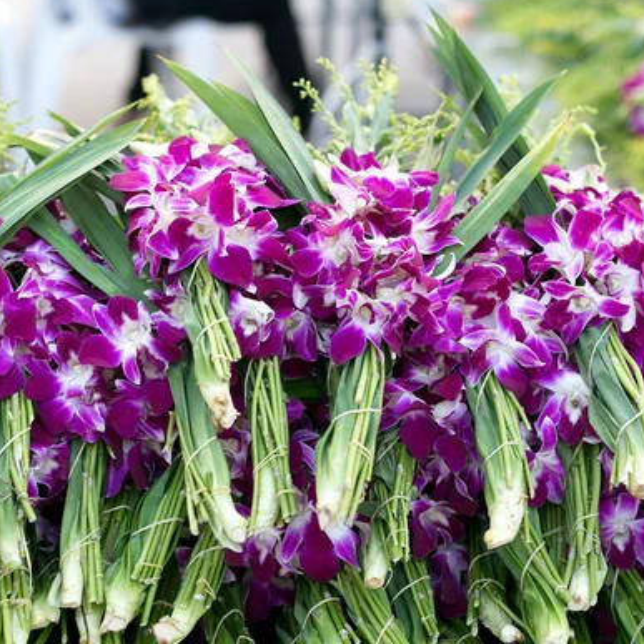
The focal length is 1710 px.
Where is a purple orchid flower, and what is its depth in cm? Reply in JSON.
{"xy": [633, 535], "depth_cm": 126.1}
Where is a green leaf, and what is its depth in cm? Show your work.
Location: (486, 107)
Opposite edges: (433, 12), (546, 213)
Size in pixels = √((546 - 433)² + (213 - 12)²) = 231 px
Real size ≈ 17.9 cm
Depth = focal length · real size / size in pixels = 1710 · 17.9 / 231 = 132.5 cm
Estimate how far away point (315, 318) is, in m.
1.225
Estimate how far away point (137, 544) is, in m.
1.200
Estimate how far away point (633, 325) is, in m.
1.237
